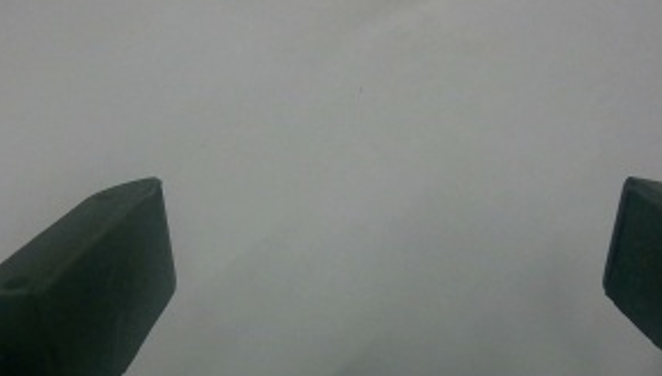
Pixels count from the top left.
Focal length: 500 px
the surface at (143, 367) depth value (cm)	13.3
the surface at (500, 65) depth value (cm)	19.3
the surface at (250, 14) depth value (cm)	25.1
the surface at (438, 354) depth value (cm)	12.1
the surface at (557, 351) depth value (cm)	11.7
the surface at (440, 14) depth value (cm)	22.3
